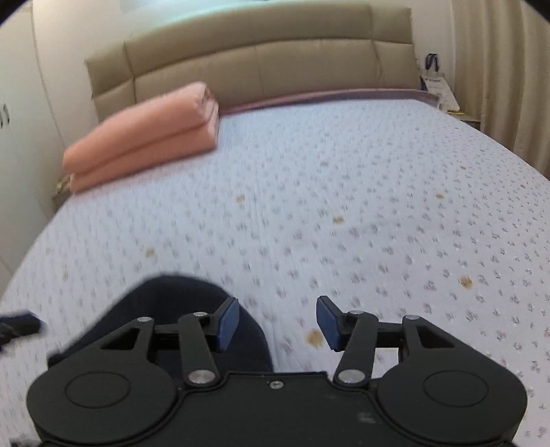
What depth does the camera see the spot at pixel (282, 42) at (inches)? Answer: Somewhere near 40 inches.
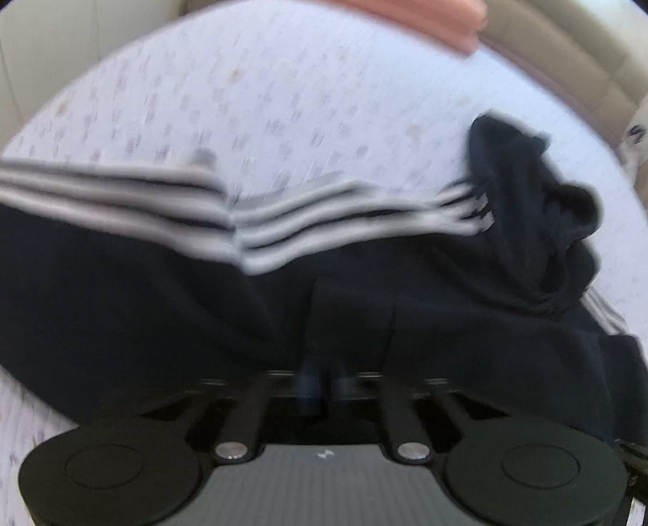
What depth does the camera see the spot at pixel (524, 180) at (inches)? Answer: Somewhere near 12 inches.
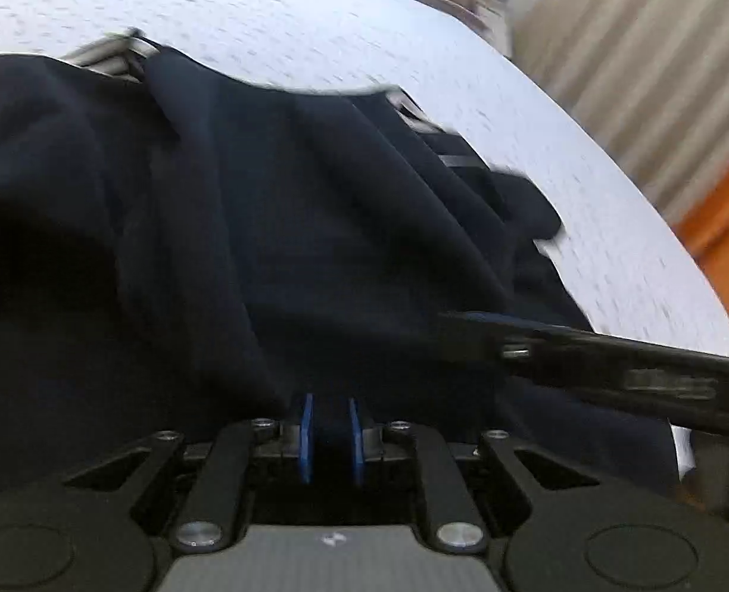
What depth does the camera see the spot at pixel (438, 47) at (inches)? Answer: Somewhere near 35 inches.
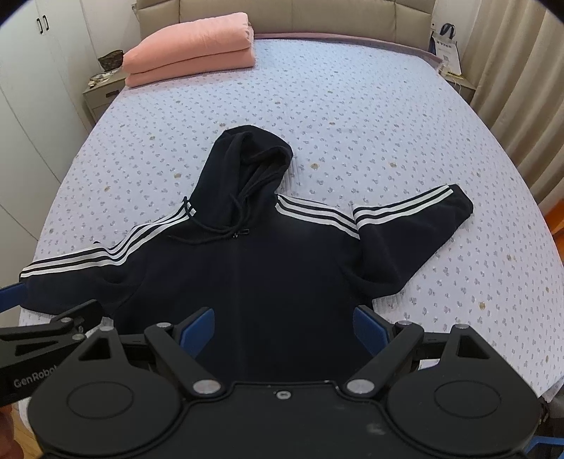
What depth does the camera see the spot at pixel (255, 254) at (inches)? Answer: Somewhere near 20 inches.
